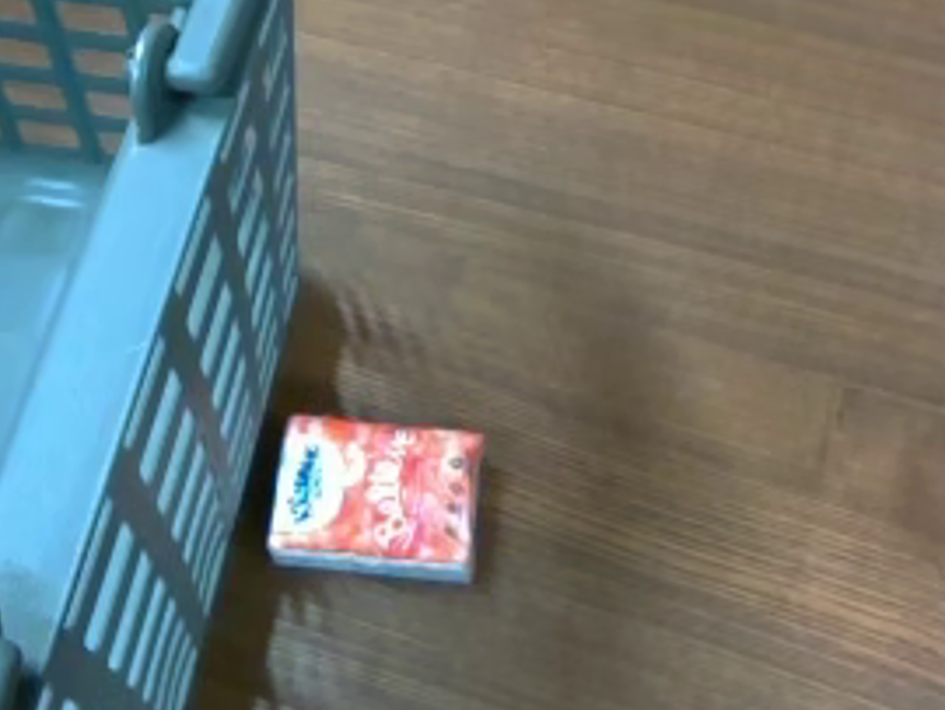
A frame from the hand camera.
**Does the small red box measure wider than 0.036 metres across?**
yep

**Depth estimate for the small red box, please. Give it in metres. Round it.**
0.41

